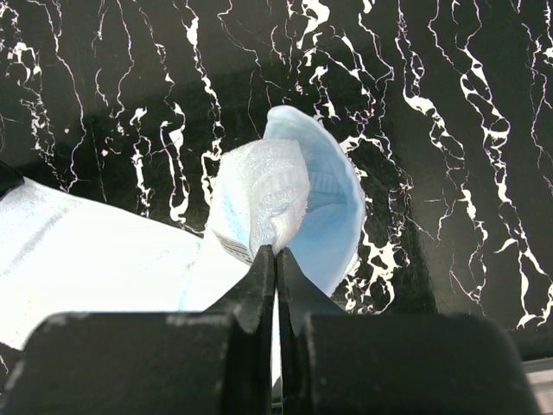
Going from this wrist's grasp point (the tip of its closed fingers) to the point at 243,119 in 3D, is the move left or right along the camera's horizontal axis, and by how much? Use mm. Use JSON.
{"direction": "left", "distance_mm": 35}

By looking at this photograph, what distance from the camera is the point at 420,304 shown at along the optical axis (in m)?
0.329

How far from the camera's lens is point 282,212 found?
0.151 m

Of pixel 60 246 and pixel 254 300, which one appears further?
pixel 60 246

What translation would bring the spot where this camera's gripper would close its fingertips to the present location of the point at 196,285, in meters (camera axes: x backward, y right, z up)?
(-0.182, -0.080, -0.054)

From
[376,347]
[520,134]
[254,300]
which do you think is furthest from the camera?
[520,134]

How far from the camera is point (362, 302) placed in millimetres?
334

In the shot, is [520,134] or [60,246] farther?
[60,246]

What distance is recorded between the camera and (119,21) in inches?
13.81

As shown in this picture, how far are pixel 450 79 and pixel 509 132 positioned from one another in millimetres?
75

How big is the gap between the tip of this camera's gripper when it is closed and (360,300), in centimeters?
21.3

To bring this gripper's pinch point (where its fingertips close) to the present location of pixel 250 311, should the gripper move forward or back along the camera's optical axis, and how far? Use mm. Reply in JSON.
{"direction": "back", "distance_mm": 70}

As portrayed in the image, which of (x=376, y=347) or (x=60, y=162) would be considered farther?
(x=60, y=162)

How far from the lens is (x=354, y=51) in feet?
1.088

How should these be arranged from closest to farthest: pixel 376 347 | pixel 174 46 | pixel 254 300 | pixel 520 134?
1. pixel 376 347
2. pixel 254 300
3. pixel 520 134
4. pixel 174 46

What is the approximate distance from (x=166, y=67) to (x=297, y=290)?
12.90 inches

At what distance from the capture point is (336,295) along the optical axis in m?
0.336

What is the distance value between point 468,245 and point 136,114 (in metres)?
0.358

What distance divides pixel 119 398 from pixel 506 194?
374 mm

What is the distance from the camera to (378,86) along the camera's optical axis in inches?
13.00

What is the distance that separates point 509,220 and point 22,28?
53.8cm

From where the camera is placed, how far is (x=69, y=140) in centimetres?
35.6

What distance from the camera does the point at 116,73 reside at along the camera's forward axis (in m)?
0.352

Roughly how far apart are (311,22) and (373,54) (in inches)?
2.73

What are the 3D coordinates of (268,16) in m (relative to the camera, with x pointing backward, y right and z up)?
(-0.338, -0.012, 0.196)

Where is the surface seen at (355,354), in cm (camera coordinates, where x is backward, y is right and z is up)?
(-3.2, 0.7, -1.4)

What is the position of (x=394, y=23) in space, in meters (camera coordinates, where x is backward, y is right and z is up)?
(-0.328, 0.112, 0.183)
